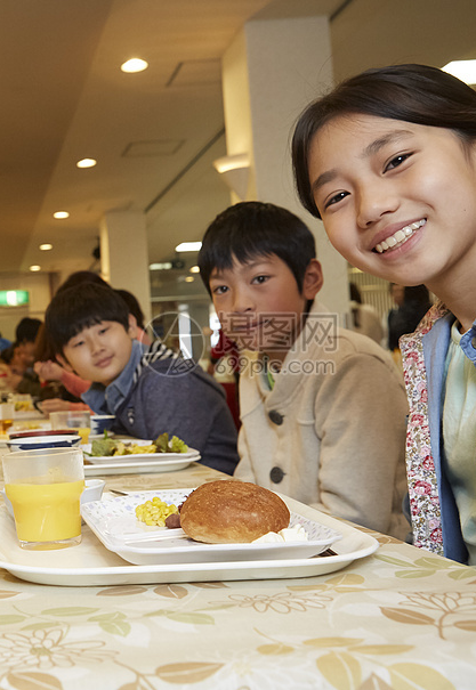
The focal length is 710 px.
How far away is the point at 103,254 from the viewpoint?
936cm

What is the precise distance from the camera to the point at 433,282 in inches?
41.8

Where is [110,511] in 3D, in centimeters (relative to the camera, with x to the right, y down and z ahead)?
(-15, 20, 85)

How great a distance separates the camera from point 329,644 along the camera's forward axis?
447 mm

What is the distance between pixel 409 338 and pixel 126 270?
8.03 m

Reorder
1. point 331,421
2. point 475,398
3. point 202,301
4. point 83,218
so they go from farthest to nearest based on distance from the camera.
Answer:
point 202,301 → point 83,218 → point 331,421 → point 475,398

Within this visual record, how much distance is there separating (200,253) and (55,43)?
2.93 m

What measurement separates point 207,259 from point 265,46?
8.94ft

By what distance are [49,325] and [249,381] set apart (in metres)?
1.03

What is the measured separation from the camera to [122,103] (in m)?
5.25

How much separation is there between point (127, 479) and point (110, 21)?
131 inches

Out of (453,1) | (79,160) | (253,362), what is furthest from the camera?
(79,160)

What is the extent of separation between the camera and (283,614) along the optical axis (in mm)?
514

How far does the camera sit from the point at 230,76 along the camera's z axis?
4.42 m

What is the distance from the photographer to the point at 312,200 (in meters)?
1.22

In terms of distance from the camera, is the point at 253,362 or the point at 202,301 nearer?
the point at 253,362

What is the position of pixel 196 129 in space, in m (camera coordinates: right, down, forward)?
(-0.35, -1.82, 5.99)

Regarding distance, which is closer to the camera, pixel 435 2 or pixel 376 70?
pixel 376 70

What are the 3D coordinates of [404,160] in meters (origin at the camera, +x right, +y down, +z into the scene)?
(0.23, -0.25, 0.96)

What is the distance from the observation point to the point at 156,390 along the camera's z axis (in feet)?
7.24

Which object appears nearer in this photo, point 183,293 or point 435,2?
point 435,2

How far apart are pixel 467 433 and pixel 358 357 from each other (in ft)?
1.49

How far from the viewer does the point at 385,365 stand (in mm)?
1471
